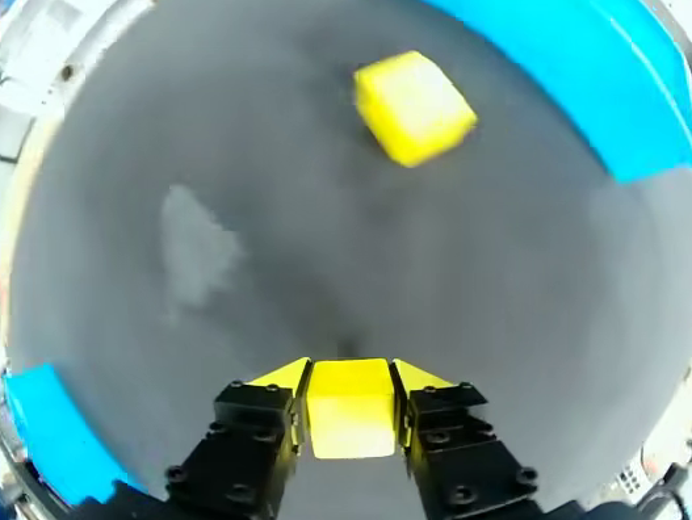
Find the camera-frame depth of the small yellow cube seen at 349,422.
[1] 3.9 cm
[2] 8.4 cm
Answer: [2] 8.4 cm
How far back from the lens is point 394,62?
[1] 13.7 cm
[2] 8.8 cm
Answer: [2] 8.8 cm
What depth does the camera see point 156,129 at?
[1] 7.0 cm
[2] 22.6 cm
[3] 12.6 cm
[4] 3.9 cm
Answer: [3] 12.6 cm
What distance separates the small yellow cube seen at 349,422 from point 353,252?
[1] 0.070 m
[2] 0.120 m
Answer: [1] 0.070 m
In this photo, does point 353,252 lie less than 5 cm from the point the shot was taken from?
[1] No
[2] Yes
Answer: [1] No
